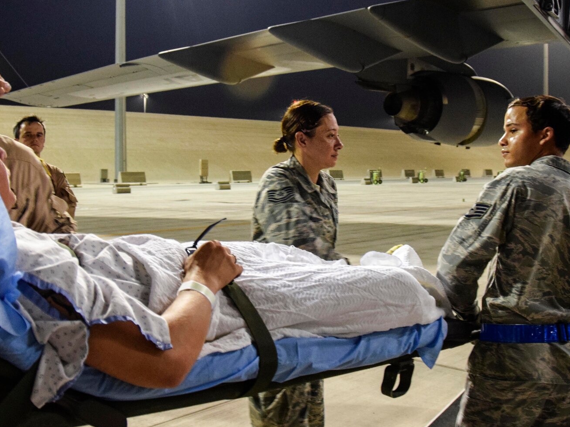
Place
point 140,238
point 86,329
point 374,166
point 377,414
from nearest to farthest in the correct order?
1. point 86,329
2. point 140,238
3. point 377,414
4. point 374,166

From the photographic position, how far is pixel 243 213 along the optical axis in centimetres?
1388

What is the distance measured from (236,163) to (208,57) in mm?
34983

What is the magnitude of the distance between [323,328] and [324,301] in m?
0.08

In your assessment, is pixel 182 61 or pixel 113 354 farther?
pixel 182 61

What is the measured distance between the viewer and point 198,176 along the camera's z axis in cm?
3784

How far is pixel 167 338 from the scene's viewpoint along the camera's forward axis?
4.27 feet

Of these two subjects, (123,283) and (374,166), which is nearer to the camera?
(123,283)

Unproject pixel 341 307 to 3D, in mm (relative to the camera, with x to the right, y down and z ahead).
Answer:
(162, 266, 1666)

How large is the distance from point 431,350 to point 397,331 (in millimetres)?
158

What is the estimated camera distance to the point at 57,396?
4.06 ft

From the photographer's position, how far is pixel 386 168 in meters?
50.5

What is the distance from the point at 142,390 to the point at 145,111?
56.1 metres

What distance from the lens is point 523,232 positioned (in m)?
1.83

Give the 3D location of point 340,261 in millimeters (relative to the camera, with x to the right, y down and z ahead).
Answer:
(200, 174, 2125)

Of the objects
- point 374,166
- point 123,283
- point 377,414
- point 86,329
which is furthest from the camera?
point 374,166

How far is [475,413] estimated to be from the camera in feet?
6.12

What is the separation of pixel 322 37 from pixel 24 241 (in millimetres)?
5809

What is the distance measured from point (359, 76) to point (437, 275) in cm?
537

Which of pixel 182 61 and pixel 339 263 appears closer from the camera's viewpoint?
pixel 339 263

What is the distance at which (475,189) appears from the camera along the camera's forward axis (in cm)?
2608

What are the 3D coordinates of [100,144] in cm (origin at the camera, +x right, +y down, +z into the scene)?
(-1208, -451, 3981)

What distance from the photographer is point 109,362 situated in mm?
1266
